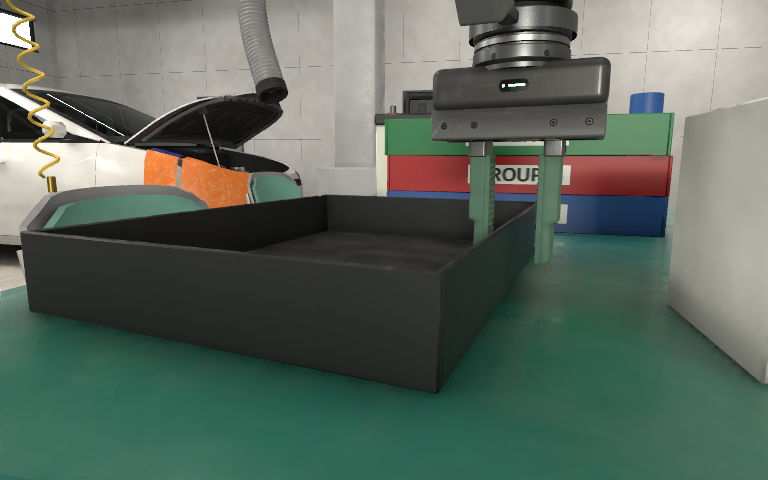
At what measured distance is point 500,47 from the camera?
0.300 meters

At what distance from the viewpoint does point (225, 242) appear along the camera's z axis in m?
0.441

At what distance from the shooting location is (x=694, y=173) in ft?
0.912

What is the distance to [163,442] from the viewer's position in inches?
6.24

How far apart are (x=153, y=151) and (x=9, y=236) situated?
1460 mm

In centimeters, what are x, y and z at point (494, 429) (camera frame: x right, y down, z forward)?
(3.8, 6.6, 16.7)

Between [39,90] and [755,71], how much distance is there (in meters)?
8.622

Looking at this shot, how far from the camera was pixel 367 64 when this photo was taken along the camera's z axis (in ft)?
12.913

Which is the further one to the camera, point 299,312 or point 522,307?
point 522,307

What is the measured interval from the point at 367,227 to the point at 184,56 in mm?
9514

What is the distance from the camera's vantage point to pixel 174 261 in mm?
238

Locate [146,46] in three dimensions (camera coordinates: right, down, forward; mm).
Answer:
(-4396, -3582, 8883)

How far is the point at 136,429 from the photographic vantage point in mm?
166

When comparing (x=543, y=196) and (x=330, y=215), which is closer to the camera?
(x=543, y=196)

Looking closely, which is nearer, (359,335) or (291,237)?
(359,335)

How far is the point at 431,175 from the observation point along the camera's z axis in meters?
0.667

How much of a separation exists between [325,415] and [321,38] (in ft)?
28.614

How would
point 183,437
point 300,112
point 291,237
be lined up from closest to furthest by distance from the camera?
point 183,437, point 291,237, point 300,112

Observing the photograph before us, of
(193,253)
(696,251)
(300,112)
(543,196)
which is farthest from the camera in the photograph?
(300,112)

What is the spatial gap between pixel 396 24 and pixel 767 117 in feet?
27.345

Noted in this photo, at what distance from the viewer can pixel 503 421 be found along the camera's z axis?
6.77 inches

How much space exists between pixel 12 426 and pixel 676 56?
852.6 cm

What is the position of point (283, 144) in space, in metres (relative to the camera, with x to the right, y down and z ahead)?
(-1.794, -1.705, 8.565)
